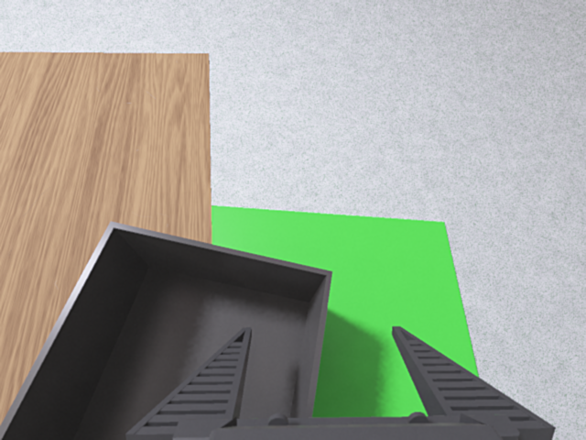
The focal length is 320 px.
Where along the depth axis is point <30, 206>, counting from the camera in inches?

7.5 in

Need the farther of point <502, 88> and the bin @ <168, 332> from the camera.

point <502, 88>

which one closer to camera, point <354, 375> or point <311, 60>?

point <354, 375>

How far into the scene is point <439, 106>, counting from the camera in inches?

64.2 in

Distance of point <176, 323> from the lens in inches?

6.5 in

